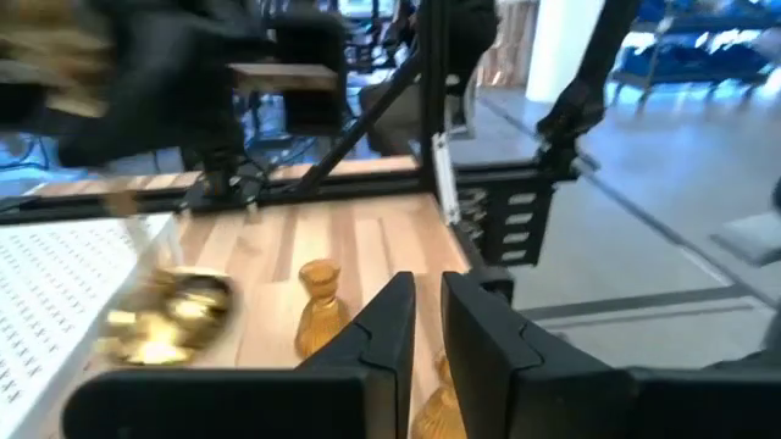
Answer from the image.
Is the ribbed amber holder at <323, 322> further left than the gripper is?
yes

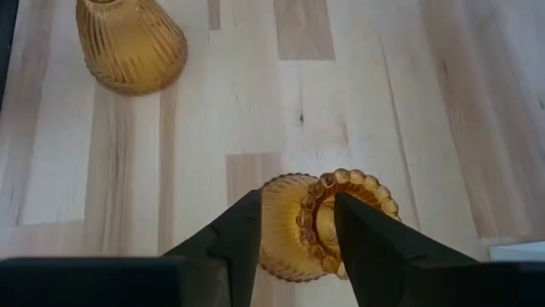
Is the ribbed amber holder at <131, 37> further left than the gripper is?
yes

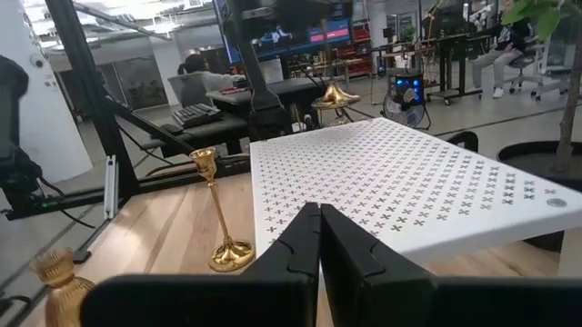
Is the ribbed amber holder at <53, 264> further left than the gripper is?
yes

